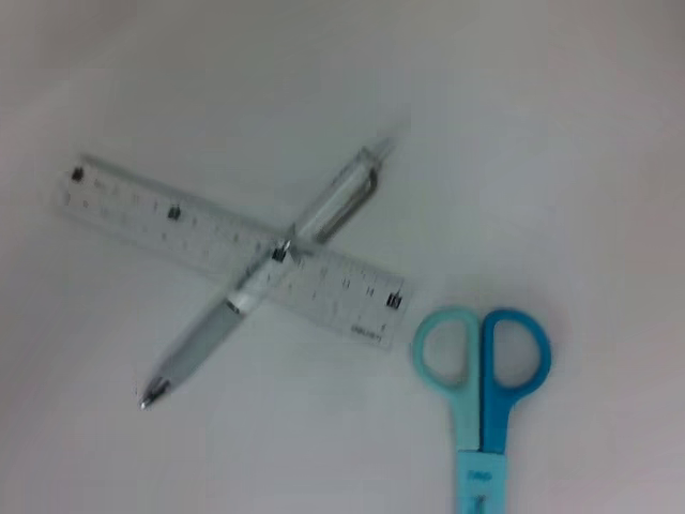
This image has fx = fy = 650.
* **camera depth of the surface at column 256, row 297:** 26.1 centimeters.
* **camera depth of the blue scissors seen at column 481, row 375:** 25.2 centimeters.
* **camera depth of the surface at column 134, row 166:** 28.1 centimeters.
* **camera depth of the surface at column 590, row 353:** 25.1 centimeters.
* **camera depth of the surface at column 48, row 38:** 29.4 centimeters.
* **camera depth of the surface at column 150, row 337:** 27.1 centimeters.
